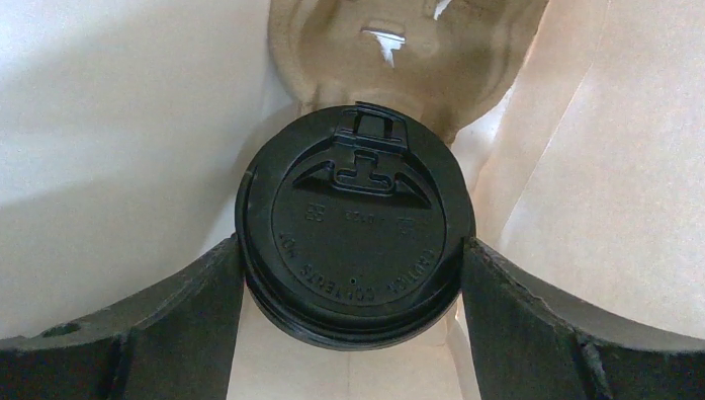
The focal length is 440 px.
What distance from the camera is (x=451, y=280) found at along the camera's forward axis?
143mm

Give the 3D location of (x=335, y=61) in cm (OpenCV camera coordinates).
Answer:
(-0.6, -5.2, 16.3)

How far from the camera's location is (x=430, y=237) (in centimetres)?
14.6

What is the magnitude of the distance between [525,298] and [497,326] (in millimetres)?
19

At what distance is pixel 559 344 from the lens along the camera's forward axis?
0.245 ft

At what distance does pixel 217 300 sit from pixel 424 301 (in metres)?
0.062

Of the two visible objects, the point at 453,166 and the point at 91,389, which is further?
the point at 453,166

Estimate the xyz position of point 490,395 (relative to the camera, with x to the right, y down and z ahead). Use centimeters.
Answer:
(3.6, 5.2, 11.5)

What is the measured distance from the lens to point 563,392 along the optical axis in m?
0.074

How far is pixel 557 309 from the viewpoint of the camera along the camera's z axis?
0.085 m

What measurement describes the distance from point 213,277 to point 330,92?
0.085 m

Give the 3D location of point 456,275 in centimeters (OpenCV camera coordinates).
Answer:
(3.5, 2.5, 14.4)

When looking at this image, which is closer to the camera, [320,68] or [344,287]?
[344,287]

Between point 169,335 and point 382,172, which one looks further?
point 382,172

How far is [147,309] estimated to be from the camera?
86 millimetres

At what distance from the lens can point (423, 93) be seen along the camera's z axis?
0.172 metres

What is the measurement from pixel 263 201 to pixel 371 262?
40 mm

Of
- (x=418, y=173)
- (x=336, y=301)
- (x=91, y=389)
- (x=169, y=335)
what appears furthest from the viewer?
(x=418, y=173)

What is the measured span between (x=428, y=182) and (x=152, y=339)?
0.337 feet

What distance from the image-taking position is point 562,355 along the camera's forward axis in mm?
74

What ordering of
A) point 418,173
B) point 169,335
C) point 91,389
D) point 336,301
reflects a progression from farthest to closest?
1. point 418,173
2. point 336,301
3. point 169,335
4. point 91,389

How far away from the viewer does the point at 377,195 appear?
0.493ft

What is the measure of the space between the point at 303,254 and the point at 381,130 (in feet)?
0.171
